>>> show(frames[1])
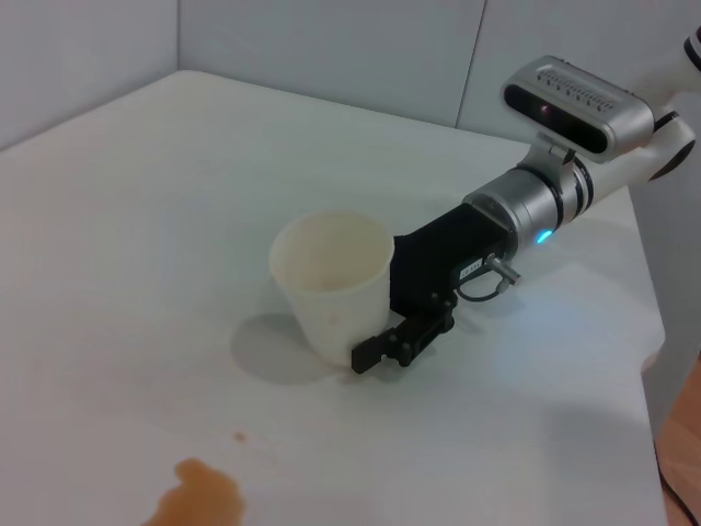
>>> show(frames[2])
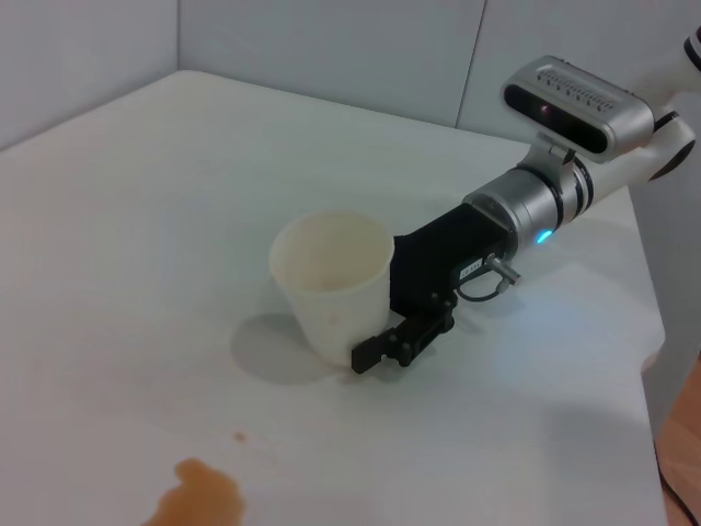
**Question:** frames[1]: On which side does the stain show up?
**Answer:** Left.

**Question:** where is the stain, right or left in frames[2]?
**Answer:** Left.

